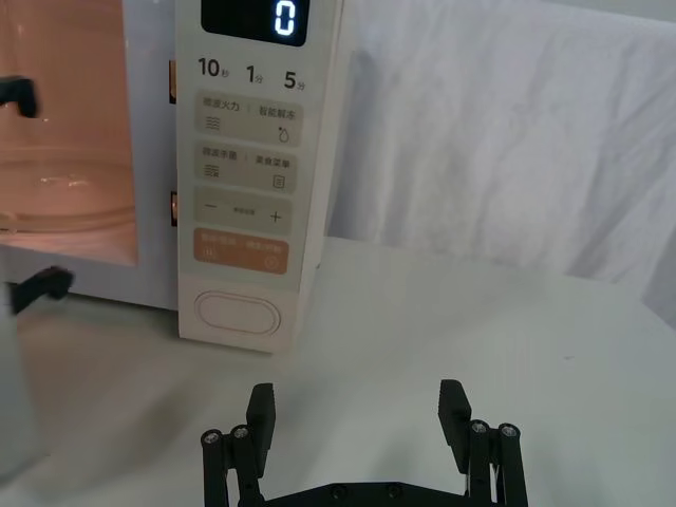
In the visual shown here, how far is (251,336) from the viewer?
0.281 meters

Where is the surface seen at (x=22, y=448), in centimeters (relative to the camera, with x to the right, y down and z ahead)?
(-16.0, 9.8, 21.0)

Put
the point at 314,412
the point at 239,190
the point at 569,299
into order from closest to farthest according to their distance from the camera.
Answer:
the point at 239,190
the point at 314,412
the point at 569,299

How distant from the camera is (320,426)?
25.4 centimetres

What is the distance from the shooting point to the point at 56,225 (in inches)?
13.09

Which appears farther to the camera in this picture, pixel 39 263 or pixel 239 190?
pixel 39 263

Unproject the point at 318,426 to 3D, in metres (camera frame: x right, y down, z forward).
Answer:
(-0.011, 0.104, 0.254)

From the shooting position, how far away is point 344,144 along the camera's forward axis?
1.840ft

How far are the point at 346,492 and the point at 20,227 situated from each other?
330mm

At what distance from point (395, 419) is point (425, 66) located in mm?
426

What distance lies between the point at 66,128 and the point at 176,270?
0.348 m

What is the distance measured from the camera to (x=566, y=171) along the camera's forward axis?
0.546 m

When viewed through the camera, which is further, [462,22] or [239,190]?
[462,22]

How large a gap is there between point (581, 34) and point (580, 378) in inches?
15.74

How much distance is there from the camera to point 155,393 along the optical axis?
255 millimetres

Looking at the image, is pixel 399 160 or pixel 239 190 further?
pixel 399 160

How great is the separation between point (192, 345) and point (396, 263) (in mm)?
257

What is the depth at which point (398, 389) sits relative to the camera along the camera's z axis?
29.5 centimetres

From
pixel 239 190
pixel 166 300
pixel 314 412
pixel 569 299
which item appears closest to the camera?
pixel 239 190

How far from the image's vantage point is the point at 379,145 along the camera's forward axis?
55.8 cm

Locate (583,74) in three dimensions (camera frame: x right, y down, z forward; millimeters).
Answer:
(299, -221, 500)

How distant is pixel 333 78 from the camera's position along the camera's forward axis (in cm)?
21.4

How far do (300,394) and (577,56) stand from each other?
504 millimetres
